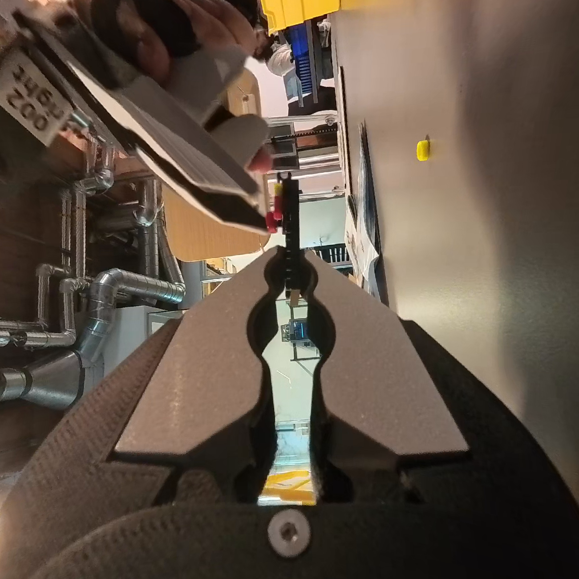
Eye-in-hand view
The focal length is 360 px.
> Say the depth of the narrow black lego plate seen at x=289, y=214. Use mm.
It's roughly 136 mm from the lens.
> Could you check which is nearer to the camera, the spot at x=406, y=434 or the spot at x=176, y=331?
Closer: the spot at x=406, y=434
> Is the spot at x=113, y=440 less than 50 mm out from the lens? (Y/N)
N
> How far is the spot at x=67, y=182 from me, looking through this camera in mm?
Roughly 3244 mm from the viewpoint.
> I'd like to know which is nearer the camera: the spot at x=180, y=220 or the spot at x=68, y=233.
The nearer one is the spot at x=180, y=220.
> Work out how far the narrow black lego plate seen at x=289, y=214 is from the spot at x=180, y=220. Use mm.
~633 mm
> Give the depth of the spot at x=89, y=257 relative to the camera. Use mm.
About 3640 mm from the camera.
